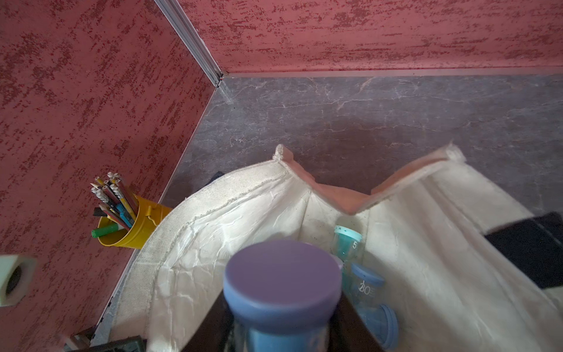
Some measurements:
Can you tell how far point (x=176, y=282) is from the camera? Use millimeters. Reply in plain English. Answer: About 206 mm from the camera.
Say the depth of point (x=362, y=22). Use millimeters. Reply in plain English. Answer: Close to 399 mm.
From the camera's point of view, is point (x=114, y=326) or point (x=489, y=17) farther away? Reply in plain English. Answer: That would be point (x=489, y=17).
Is point (x=497, y=175) nearer than 100 mm to the camera or not? Return a boolean. Answer: false
please estimate depth for point (x=116, y=178)
Use millimeters. Reply in plain English. Answer: It's roughly 319 mm from the lens.
